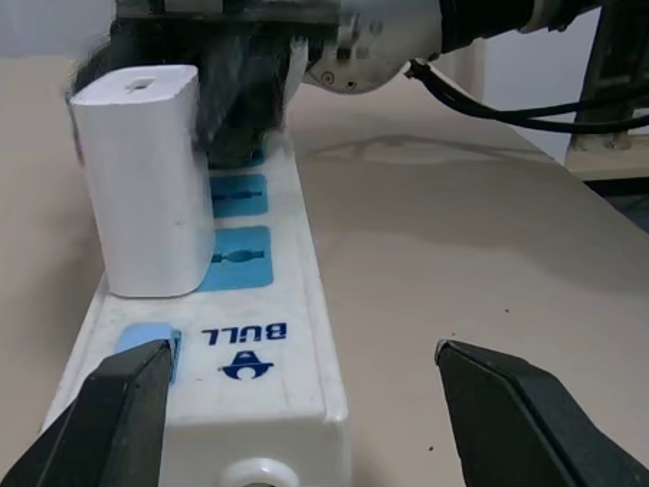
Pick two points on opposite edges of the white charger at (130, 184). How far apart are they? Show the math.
Real size ≈ 2.9 cm
Edge pixels: (88, 189), (208, 176)
Size in the image = √((208 - 88)² + (189 - 176)²) = 121 px
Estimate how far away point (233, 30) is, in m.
0.151
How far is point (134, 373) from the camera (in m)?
0.084
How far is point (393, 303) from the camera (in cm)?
19.3
